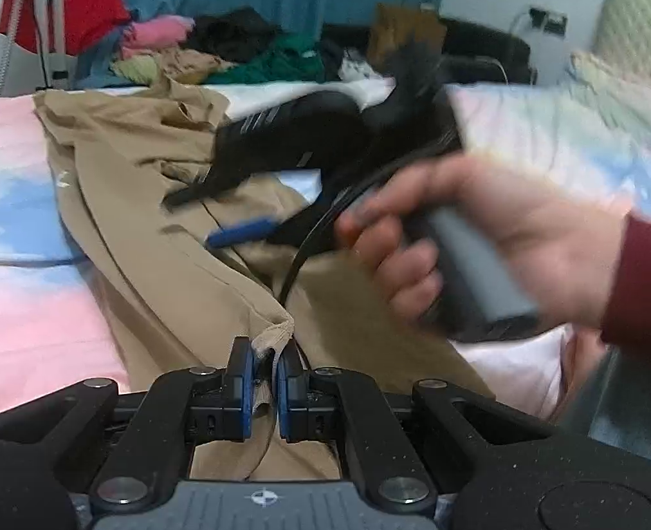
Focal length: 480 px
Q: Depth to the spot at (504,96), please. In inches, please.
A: Around 44 inches
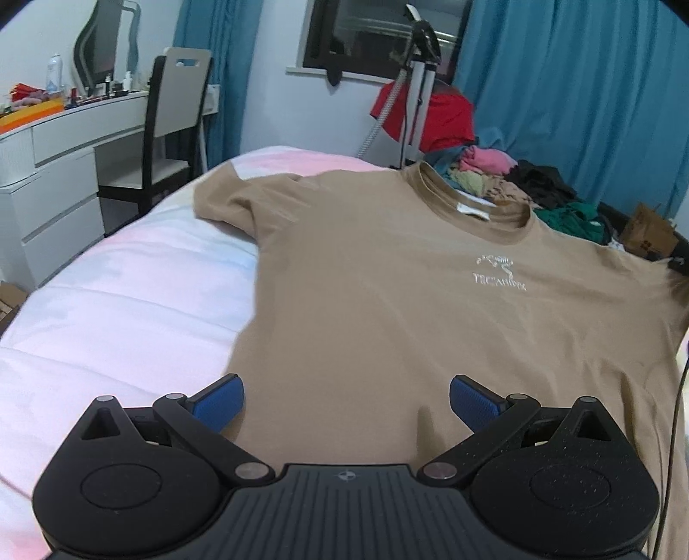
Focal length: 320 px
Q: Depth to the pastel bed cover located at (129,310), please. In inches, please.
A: Around 8 inches
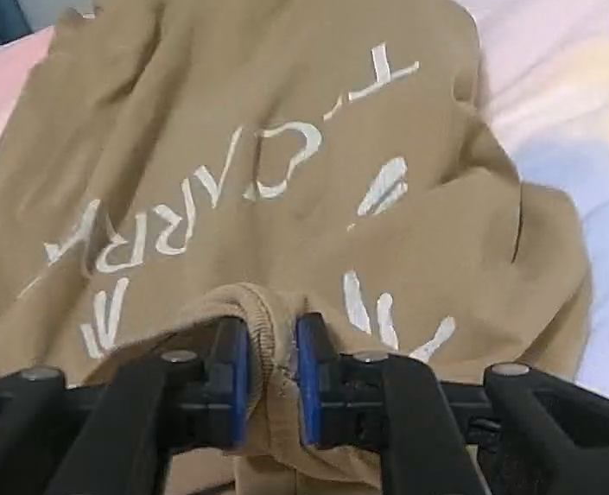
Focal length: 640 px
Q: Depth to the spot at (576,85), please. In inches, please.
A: Around 12 inches
